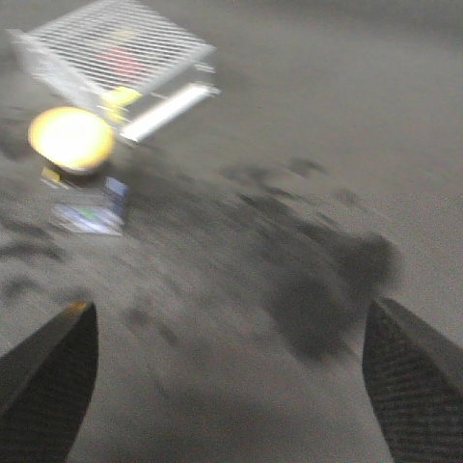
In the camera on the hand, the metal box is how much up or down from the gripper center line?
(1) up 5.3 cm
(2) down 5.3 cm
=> 1
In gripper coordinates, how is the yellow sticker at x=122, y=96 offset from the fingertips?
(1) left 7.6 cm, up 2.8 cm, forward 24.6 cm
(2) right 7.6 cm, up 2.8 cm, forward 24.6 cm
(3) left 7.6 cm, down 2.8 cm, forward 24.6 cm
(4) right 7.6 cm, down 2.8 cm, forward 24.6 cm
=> 1
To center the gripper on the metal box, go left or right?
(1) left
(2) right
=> 1
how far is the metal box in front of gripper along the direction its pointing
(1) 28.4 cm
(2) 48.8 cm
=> 1
